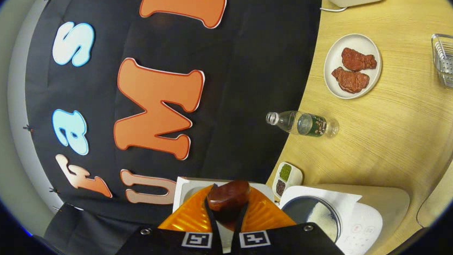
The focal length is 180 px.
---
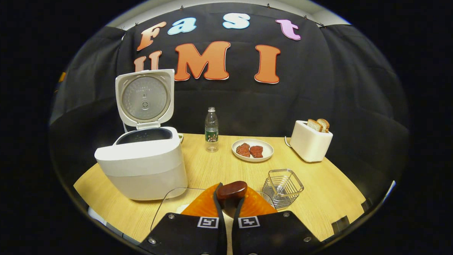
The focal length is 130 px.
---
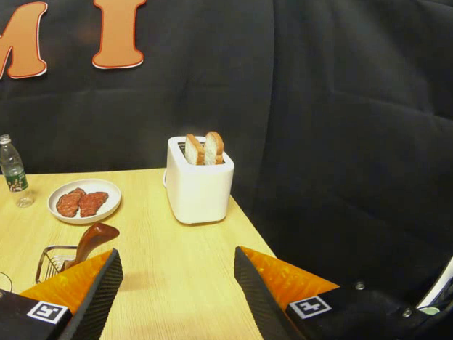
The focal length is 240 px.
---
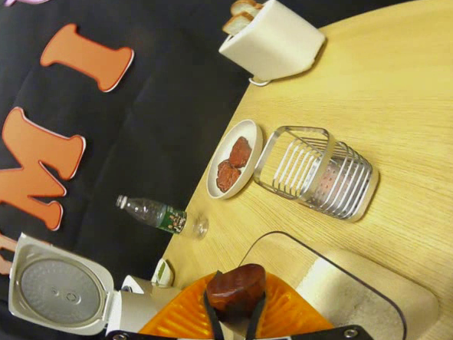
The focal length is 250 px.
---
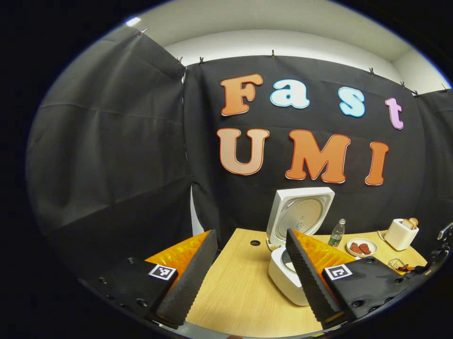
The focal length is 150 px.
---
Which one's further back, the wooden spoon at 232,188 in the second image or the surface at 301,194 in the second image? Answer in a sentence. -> Of the wooden spoon at 232,188 in the second image and the surface at 301,194 in the second image, the more remote from the camera is the surface at 301,194 in the second image.
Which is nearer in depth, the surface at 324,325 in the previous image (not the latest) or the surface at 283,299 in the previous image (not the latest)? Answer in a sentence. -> Of the surface at 324,325 in the previous image (not the latest) and the surface at 283,299 in the previous image (not the latest), the lower depth value goes to the surface at 324,325 in the previous image (not the latest).
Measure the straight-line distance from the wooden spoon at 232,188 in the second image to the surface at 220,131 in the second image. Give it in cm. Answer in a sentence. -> The actual distance between the wooden spoon at 232,188 in the second image and the surface at 220,131 in the second image is close to 68.1 cm.
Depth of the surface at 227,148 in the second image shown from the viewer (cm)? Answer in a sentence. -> The surface at 227,148 in the second image shown lies at roughly 57.8 cm from the camera.
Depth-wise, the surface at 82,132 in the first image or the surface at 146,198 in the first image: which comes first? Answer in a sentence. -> Comparing the surface at 82,132 in the first image and the surface at 146,198 in the first image, the smaller distance from the camera belongs to the surface at 82,132 in the first image.
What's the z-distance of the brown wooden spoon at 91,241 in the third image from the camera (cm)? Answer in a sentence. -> The image puts the brown wooden spoon at 91,241 in the third image at a depth of 22.2 cm.
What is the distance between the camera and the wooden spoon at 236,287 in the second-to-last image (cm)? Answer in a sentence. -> The camera's distance to the wooden spoon at 236,287 in the second-to-last image comes out to 10.5 cm.
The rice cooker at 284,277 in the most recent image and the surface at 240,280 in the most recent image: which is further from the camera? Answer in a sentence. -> Ranking the rice cooker at 284,277 in the most recent image and the surface at 240,280 in the most recent image by depth, the farther comes out as the surface at 240,280 in the most recent image.
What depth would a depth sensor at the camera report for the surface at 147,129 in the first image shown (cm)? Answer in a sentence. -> From where the picture was taken, the surface at 147,129 in the first image shown is about 56.5 cm away.
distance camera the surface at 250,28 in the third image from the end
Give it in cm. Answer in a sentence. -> Measured from the camera, the surface at 250,28 in the third image from the end is 65.2 cm away.
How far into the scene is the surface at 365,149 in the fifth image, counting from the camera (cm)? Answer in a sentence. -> The camera sees the surface at 365,149 in the fifth image at a depth of 58.6 cm.
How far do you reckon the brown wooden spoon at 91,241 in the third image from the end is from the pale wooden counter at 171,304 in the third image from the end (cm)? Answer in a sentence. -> Taking depth into account, the brown wooden spoon at 91,241 in the third image from the end and the pale wooden counter at 171,304 in the third image from the end are 17.9 cm apart.
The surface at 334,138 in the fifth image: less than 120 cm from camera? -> Yes.
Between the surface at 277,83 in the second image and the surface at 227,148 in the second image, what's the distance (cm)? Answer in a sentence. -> Measured point to point, the surface at 277,83 in the second image and the surface at 227,148 in the second image are 53.0 cm apart.
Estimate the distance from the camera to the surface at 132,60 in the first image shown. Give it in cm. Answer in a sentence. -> The image puts the surface at 132,60 in the first image shown at a depth of 45.3 cm.
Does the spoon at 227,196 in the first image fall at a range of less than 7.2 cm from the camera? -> No.
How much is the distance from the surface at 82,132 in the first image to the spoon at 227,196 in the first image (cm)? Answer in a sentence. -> The estimated distance from the spoon at 227,196 in the first image to the surface at 82,132 in the first image is 70.2 cm.
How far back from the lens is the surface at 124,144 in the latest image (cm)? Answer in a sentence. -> Along the camera's viewing axis, the surface at 124,144 in the latest image is 54.5 cm out.
